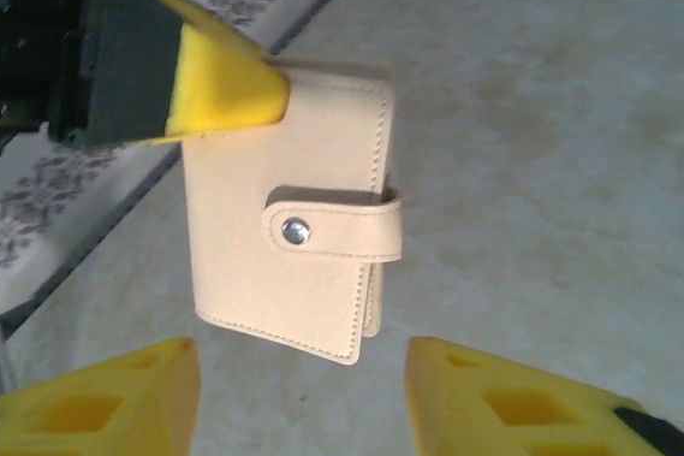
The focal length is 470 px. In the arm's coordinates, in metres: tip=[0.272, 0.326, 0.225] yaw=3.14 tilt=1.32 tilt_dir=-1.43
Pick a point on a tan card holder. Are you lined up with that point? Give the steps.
Tan card holder: at (295, 212)
Where the gripper would land if lowered straight down: below the picture
Error right in the picture ≈ -0.016 m
Error up in the picture ≈ 0.070 m
Picture right, in the arm's axes = (cos(yaw), sin(yaw)) = (cos(3.14), sin(3.14)) = (-1.000, 0.002)
Picture up, in the arm's axes = (-sin(yaw), cos(yaw)) = (-0.002, -1.000)
Move = error right * picture right + error up * picture up = -0.016 * (-1.000, 0.002) + 0.070 * (-0.002, -1.000) = (0.016, -0.070) m
New position = tip + move = (0.272, 0.326) + (0.016, -0.070) = (0.288, 0.256) m
Length of the move = sqrt(0.016^2 + (-0.070)^2) = 0.072 m
Lined up (within 0.02 m)? 0.072 >= 0.02, so no
